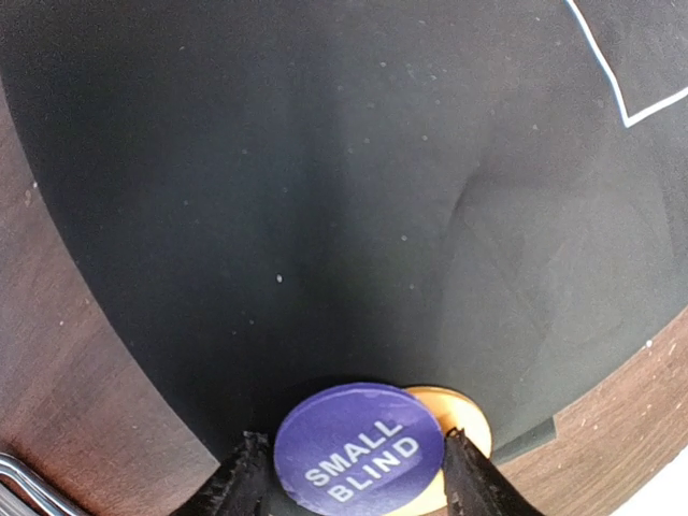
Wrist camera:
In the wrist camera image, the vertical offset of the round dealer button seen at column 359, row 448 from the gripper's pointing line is 0.5 in up.
